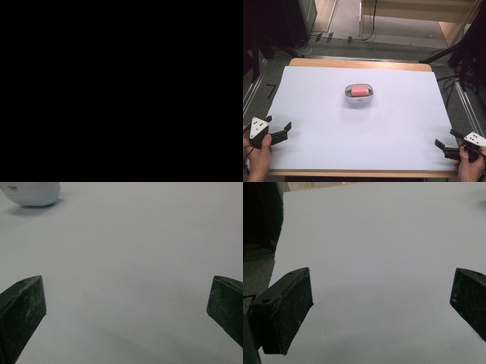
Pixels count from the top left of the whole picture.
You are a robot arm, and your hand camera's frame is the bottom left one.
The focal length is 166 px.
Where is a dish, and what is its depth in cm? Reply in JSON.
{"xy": [30, 193], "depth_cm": 34.0}
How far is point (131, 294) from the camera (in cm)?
15.1
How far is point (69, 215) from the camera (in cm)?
32.0
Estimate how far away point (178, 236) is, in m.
0.203
